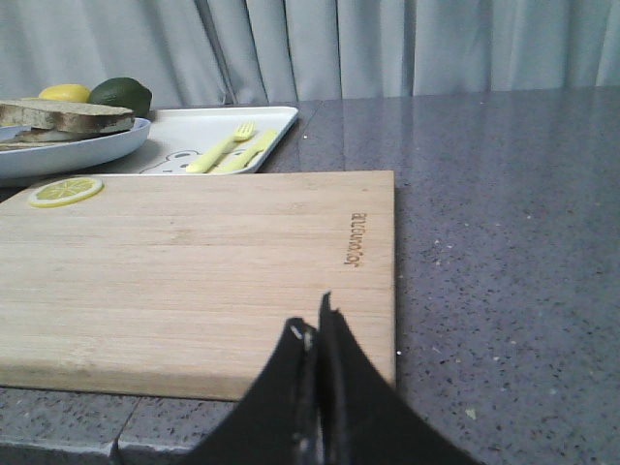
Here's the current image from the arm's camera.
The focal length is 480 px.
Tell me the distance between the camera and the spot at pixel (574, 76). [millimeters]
684 mm
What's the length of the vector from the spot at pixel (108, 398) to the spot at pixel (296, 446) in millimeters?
184 mm
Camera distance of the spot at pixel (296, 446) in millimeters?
65 mm
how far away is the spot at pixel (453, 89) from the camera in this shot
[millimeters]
724 mm
